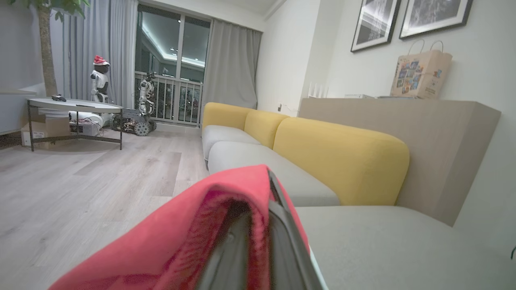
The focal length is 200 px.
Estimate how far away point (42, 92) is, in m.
2.19
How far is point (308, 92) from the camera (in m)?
2.12
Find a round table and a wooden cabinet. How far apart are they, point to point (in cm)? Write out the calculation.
Round table: pixel (72, 106), depth ≈ 175.1 cm
Wooden cabinet: pixel (403, 121), depth ≈ 104.1 cm
Gap in the image plane ≈ 242.6 cm
Depth gap = 175.1 - 104.1 = 71.0 cm
Distance = sqrt(gap in the image plane^2 + depth gap^2) = sqrt(242.6^2 + 71.0^2) = 252.8 cm
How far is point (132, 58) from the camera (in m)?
3.14
